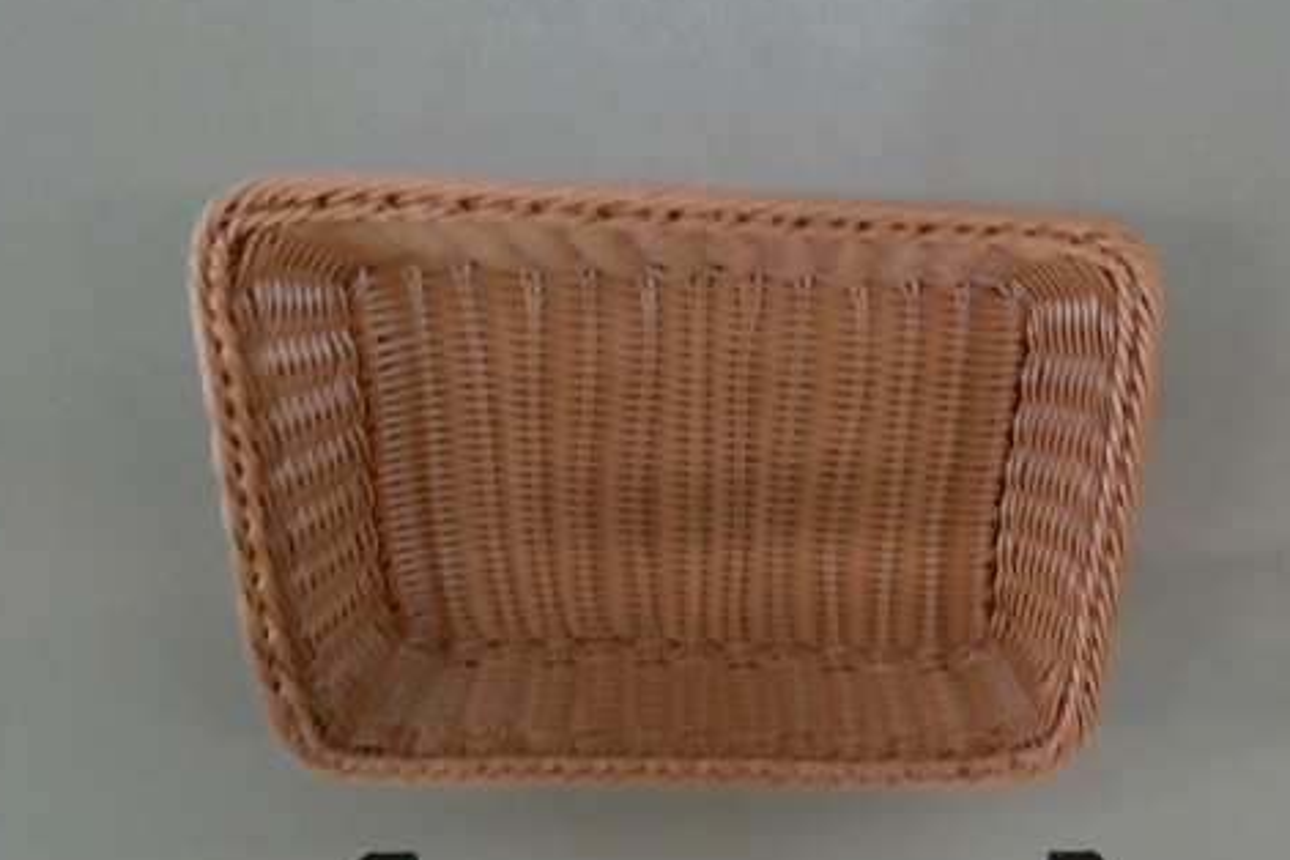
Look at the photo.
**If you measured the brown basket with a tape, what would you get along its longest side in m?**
0.342

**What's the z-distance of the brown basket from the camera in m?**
0.458

